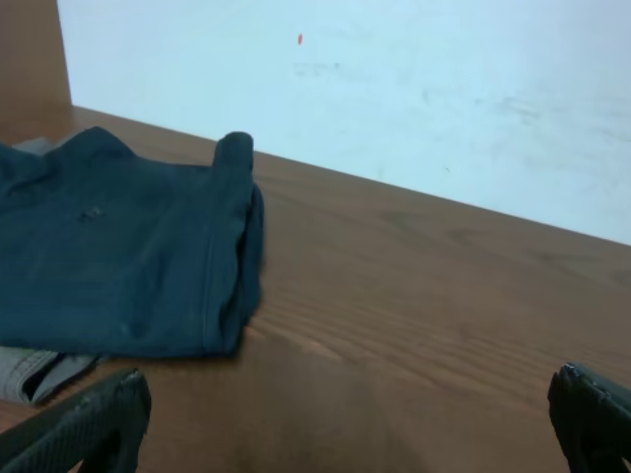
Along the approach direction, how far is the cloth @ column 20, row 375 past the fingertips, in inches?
4.5 in
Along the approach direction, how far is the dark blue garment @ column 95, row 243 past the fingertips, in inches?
8.3 in
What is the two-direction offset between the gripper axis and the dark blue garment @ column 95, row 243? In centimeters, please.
19.1 cm left, 7.2 cm down
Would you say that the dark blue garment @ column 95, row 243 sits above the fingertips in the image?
Yes
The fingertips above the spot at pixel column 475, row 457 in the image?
Yes
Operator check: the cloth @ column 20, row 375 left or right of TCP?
Left
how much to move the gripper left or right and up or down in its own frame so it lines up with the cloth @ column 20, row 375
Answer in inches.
7.6 in left, 4.3 in down
